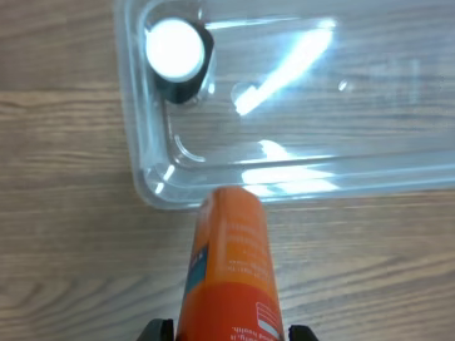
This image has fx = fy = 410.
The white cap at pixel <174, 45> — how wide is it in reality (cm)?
3.2 centimeters.

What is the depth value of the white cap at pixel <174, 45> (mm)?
209 millimeters.

